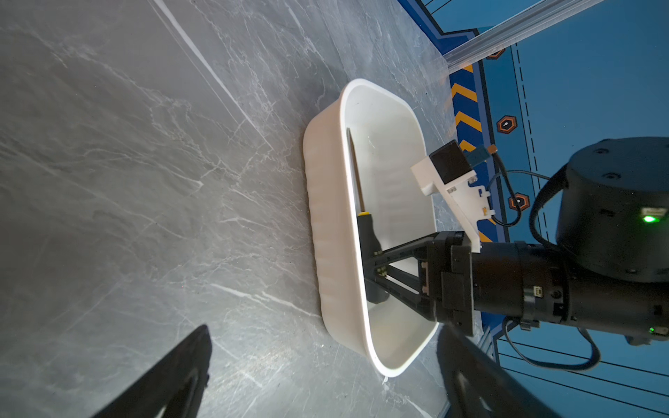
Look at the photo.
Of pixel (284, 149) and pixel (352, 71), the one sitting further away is pixel (352, 71).
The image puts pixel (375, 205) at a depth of 317 mm.
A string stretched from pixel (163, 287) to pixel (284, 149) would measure 136 mm.
